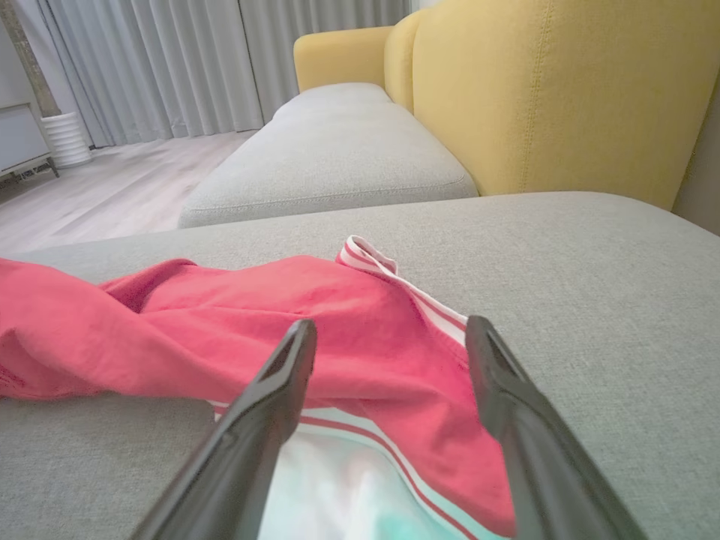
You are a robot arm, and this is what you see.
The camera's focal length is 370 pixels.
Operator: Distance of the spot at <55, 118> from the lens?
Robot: Maybe 289.2 cm.
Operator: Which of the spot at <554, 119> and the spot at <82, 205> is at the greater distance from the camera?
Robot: The spot at <82, 205> is deeper.
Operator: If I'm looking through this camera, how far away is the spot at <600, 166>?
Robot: Somewhere near 57.4 cm.
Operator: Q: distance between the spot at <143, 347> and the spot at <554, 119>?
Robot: Around 59.6 cm, point to point.
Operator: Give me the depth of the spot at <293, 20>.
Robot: 335.5 cm or so.
